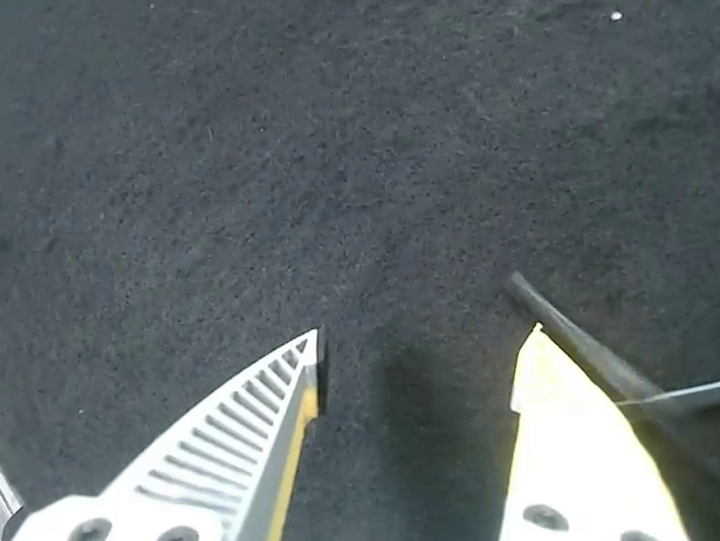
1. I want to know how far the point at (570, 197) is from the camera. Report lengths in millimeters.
~130 mm.
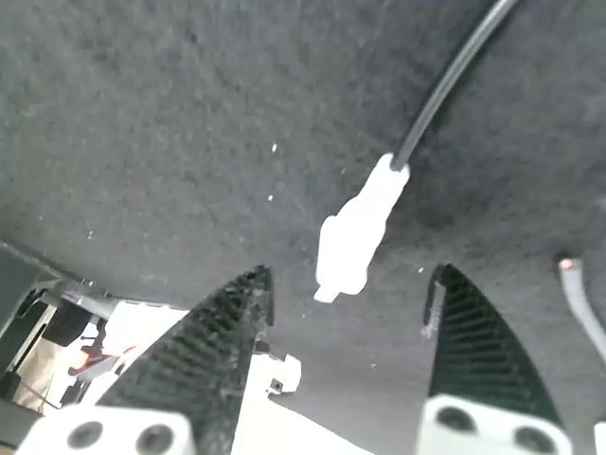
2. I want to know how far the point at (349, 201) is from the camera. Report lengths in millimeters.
~128 mm.
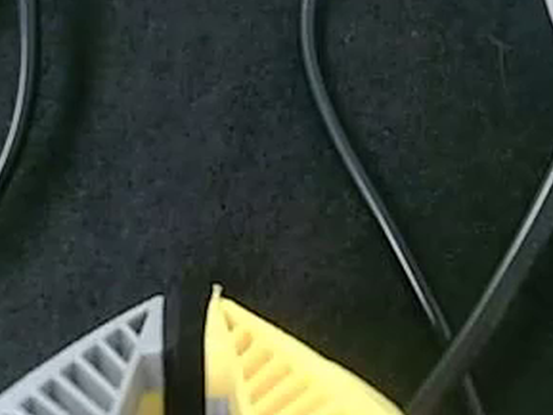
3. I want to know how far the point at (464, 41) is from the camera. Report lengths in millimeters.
~138 mm.
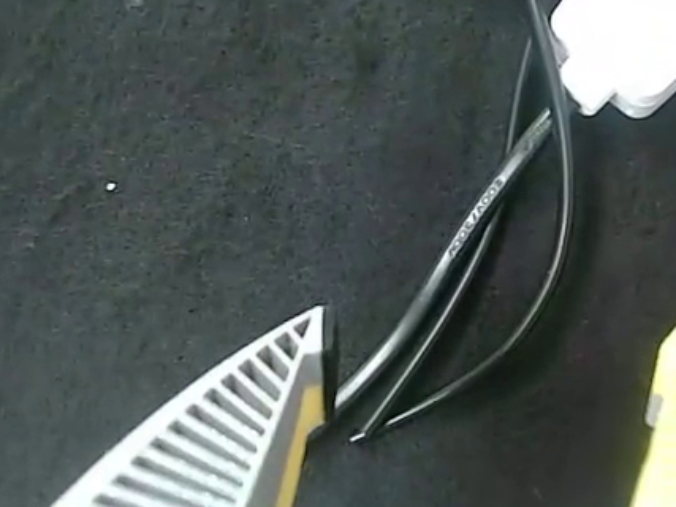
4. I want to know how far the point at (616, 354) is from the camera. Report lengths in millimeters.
~148 mm.
